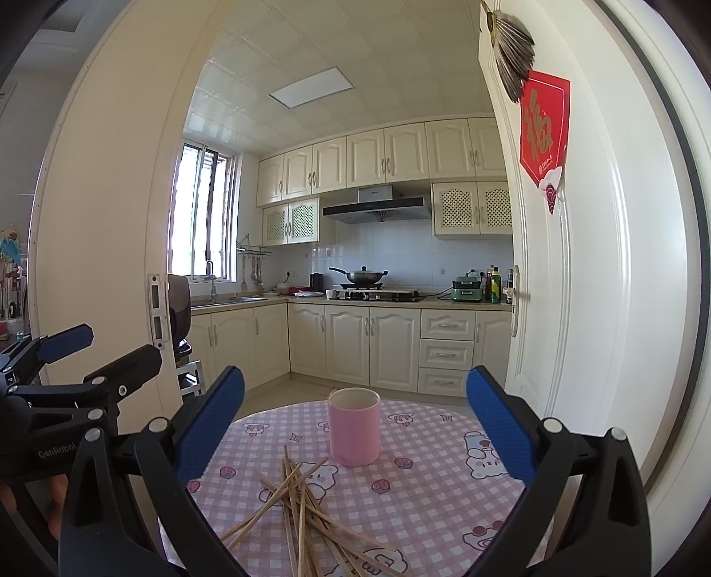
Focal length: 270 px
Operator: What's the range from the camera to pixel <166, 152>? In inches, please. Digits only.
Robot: 15.3
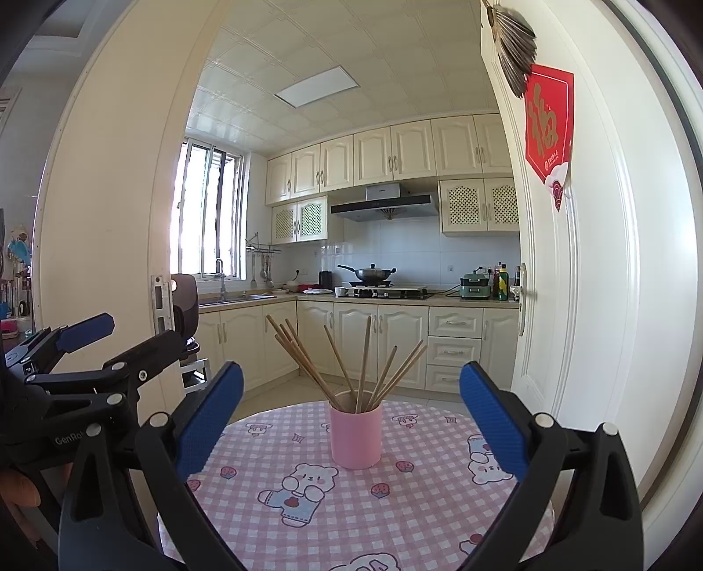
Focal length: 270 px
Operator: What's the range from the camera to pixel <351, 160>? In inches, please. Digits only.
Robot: 88.8
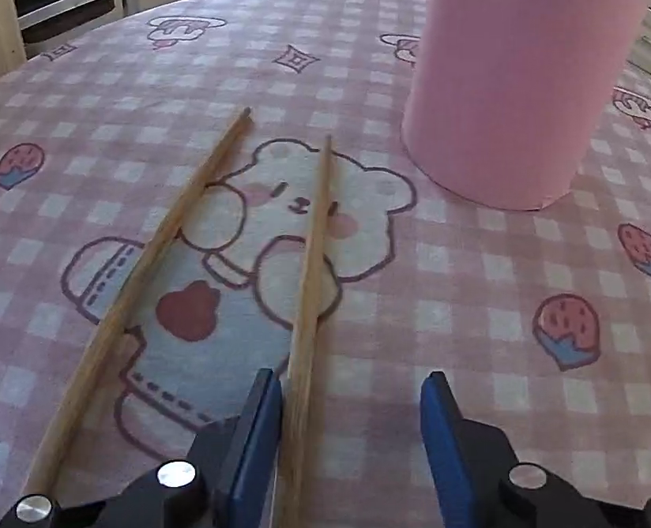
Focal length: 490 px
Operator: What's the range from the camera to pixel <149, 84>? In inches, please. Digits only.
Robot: 8.8
